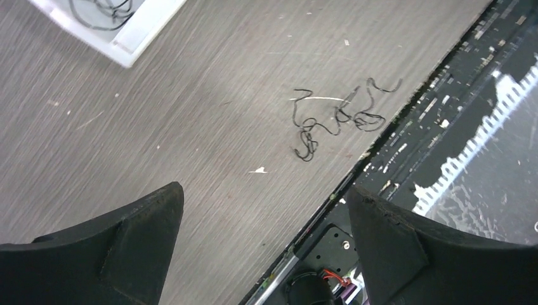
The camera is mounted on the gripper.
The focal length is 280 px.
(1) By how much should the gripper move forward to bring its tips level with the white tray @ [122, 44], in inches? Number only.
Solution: 6.5
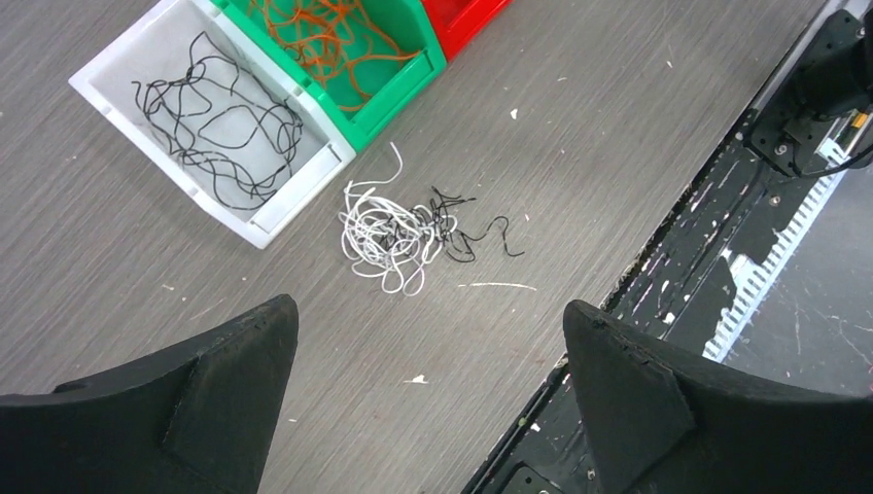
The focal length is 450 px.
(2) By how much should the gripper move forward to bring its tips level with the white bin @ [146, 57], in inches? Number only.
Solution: 10.4
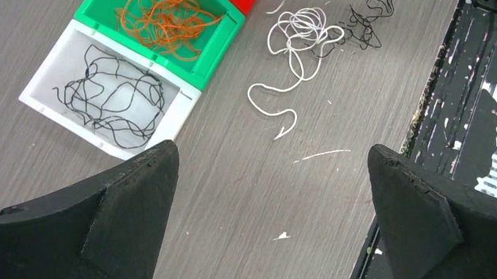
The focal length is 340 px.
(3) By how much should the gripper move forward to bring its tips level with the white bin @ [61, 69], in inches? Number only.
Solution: 9.2
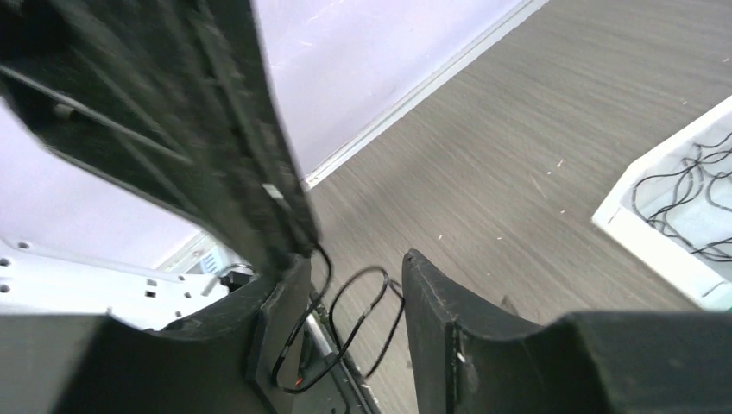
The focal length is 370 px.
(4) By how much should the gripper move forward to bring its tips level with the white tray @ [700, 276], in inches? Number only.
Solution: 2.6
